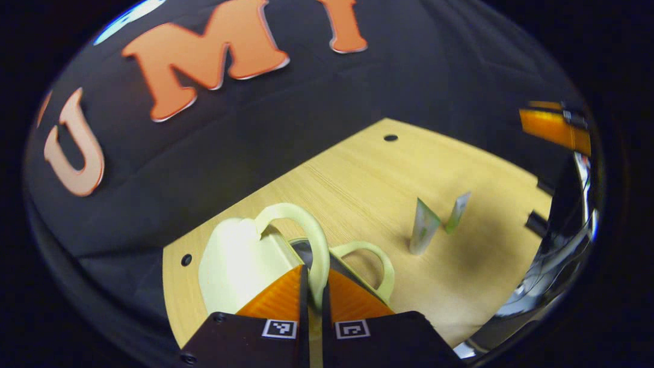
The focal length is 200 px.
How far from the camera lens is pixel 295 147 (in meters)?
0.647

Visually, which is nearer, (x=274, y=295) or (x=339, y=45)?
(x=274, y=295)

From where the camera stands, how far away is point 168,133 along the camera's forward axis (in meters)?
0.379

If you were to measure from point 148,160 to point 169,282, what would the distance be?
1.616 feet

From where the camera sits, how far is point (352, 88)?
2.041 ft

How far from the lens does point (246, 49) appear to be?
0.356 meters

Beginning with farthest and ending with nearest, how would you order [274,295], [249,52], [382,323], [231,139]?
[231,139]
[249,52]
[274,295]
[382,323]

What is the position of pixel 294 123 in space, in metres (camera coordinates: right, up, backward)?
(-0.104, 0.226, -0.596)

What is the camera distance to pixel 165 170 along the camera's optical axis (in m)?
0.430

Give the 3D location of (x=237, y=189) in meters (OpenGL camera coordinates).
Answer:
(-0.306, -0.022, -0.612)

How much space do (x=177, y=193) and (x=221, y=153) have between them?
0.219 meters

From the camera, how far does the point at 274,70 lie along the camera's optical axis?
452 millimetres

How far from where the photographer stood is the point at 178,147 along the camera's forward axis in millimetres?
424

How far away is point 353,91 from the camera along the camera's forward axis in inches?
24.87

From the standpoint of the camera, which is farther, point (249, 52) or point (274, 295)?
point (249, 52)

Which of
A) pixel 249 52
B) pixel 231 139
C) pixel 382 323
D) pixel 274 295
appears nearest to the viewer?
pixel 382 323

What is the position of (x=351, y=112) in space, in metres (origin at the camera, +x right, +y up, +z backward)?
(0.095, 0.308, -0.679)

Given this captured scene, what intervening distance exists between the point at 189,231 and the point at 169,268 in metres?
0.200

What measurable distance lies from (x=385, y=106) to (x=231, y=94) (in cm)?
60.8

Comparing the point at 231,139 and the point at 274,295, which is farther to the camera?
the point at 231,139

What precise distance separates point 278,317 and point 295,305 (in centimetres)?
1.4

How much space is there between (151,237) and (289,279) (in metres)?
0.758

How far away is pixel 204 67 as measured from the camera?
33.4 cm
